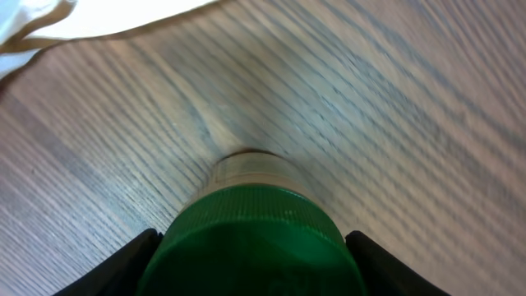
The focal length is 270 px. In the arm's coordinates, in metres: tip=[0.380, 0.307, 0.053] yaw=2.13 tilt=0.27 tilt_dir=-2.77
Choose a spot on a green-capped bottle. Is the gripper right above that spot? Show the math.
Green-capped bottle: pixel (256, 226)
Going straight down, the gripper lands at: (260, 244)
Gap right in the image ≈ -0.002 m
Gap up in the image ≈ 0.019 m
Image right, in the arm's axes = (cos(yaw), sin(yaw)) = (cos(2.13), sin(2.13)) = (-0.531, 0.848)
Image up, in the arm's axes = (-sin(yaw), cos(yaw)) = (-0.848, -0.531)
Move = gap right · image right + gap up · image up = -0.002 · (-0.531, 0.848) + 0.019 · (-0.848, -0.531) = (-0.015, -0.012) m
Target = tip + move = (0.380, 0.307) + (-0.015, -0.012) = (0.365, 0.295) m
Distance to move = √((-0.015)² + (-0.012)²) = 0.019 m
Lined up (within 0.02 m)? 0.019 < 0.02, so yes
